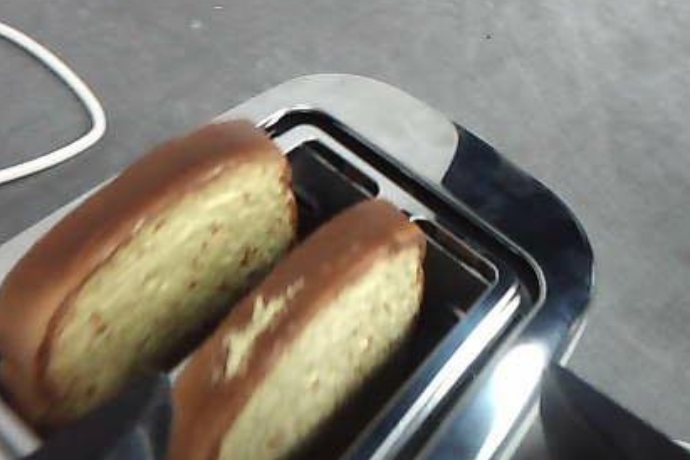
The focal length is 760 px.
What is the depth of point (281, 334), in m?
0.19
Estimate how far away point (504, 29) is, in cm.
70.6
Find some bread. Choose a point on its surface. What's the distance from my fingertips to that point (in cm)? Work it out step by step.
Where the fingertips would meet: at (364, 389), depth ≈ 12.3 cm
Bread: at (113, 296), depth ≈ 20.6 cm
Ahead = object depth - fingertip depth = 20.6 - 12.3 = 8.3 cm
Right of the fingertips ≈ -6.7 cm
Down from the fingertips ≈ -0.5 cm
Straight-line distance = √(ahead² + right² + down²) = √(8.3² + (-6.7)² + (-0.5)²) = 10.7 cm
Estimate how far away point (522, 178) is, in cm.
30.0
